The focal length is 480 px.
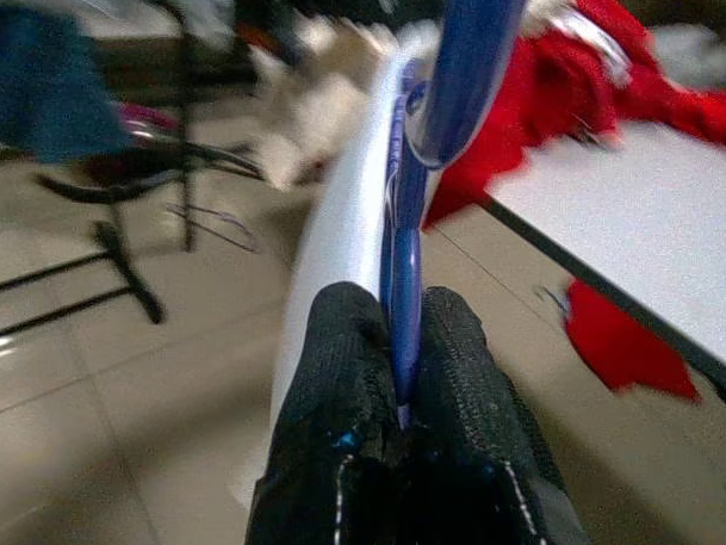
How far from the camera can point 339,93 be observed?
501 mm

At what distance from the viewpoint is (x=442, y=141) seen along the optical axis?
0.06 m

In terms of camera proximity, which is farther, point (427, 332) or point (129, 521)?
point (129, 521)

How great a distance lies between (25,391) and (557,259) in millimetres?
1006

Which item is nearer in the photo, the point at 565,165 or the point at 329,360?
the point at 329,360

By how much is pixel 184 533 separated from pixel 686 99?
0.99 meters

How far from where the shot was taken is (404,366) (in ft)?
0.24

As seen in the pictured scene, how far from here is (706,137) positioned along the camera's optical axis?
632mm

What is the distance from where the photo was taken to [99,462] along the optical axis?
85.8cm

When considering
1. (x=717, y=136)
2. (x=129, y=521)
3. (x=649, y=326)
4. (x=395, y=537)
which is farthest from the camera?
(x=129, y=521)

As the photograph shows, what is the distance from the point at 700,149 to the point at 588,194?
0.28 meters

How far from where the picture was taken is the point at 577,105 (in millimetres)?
493

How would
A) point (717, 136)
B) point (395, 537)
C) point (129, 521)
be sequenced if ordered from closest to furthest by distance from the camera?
point (395, 537) < point (717, 136) < point (129, 521)

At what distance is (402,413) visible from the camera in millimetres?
70

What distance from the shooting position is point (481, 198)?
16.49 inches

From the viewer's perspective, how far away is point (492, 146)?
0.43 m

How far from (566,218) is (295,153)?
30.3 cm

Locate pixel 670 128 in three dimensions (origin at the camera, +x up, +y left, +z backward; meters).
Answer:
(0.194, -0.413, -0.647)

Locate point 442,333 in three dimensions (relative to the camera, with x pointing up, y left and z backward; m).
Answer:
(-0.009, -0.012, -0.074)

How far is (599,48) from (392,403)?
0.60 meters

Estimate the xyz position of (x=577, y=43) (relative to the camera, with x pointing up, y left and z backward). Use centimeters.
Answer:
(24.3, -22.7, -51.0)

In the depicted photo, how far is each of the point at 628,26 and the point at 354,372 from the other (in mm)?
693

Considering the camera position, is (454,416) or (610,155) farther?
(610,155)
